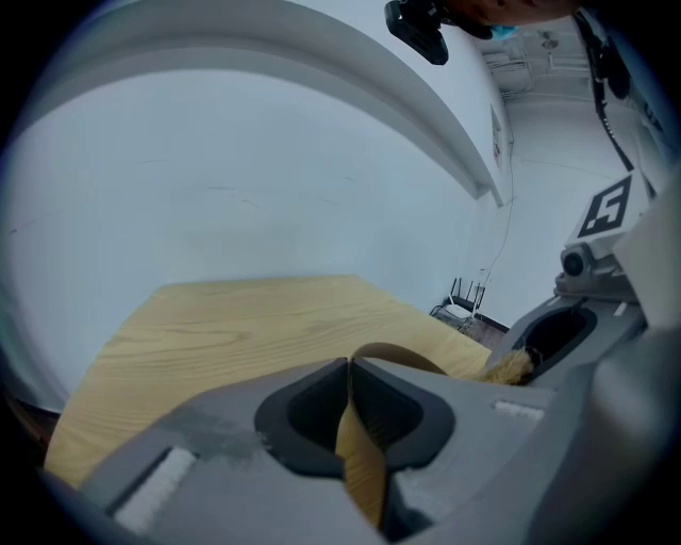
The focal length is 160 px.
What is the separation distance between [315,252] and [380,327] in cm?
31.2

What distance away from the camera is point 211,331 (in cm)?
19.6

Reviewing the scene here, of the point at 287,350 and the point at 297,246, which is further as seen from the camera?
the point at 297,246

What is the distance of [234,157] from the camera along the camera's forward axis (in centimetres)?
29.1

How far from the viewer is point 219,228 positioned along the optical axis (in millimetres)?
333

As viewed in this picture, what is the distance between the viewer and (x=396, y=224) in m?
0.639

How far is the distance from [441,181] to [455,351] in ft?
2.874

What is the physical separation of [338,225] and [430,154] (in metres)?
0.617

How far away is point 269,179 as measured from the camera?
355 millimetres

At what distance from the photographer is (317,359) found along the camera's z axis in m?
0.194

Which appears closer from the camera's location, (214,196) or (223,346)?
(223,346)

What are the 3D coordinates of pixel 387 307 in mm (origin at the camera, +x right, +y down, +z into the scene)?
(105, 74, 356)

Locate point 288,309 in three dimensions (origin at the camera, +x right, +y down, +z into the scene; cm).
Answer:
(-10.1, 6.5, 29.5)

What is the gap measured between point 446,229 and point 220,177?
1.114 m

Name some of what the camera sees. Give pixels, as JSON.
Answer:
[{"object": "brown bowl", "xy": [401, 353]}]

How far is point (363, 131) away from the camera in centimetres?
42.4

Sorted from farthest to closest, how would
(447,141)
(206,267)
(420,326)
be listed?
(447,141), (206,267), (420,326)

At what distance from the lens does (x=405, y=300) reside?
2.886 ft
